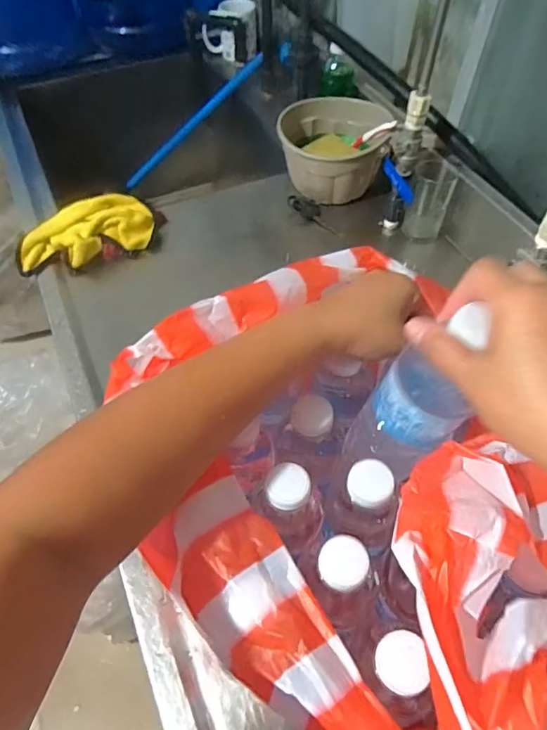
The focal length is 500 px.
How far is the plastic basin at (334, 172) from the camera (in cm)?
81.2
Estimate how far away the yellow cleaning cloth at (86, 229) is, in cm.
77.1
